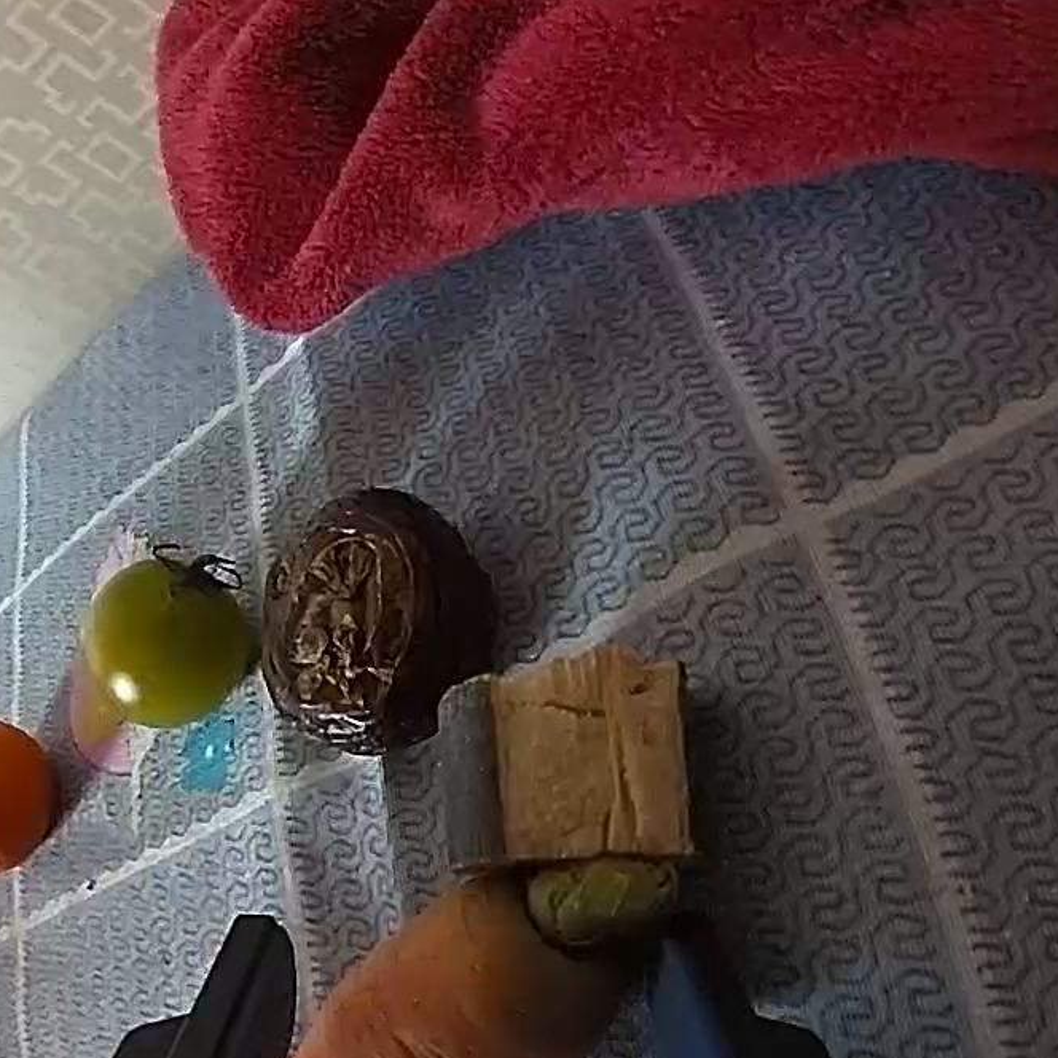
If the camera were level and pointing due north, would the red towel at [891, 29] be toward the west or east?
east
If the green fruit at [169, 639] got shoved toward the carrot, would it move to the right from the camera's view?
yes
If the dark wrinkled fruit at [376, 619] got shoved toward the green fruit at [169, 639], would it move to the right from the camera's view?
no
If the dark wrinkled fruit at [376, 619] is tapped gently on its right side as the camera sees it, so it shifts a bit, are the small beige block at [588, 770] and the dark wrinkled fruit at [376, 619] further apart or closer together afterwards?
further apart
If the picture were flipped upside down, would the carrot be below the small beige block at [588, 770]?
no
